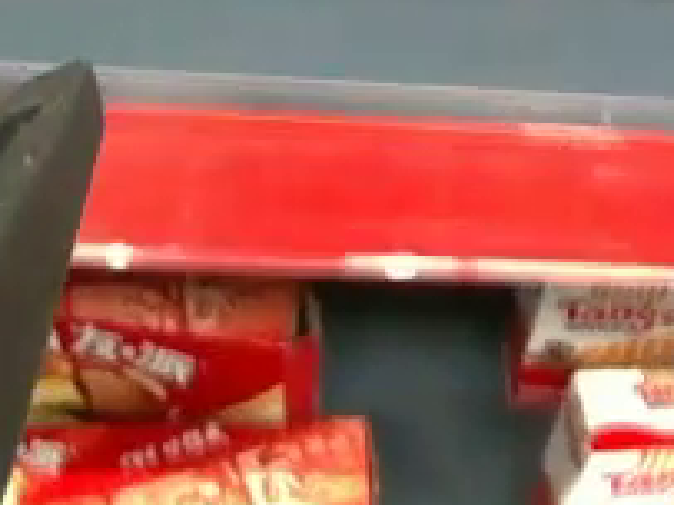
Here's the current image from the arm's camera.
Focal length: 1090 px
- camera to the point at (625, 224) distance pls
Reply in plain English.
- 11.2 in.
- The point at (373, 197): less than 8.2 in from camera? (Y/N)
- N.
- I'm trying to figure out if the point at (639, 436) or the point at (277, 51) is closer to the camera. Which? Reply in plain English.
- The point at (277, 51) is the nearer one.
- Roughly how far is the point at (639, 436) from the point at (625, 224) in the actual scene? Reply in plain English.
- Somewhere around 11.3 in.
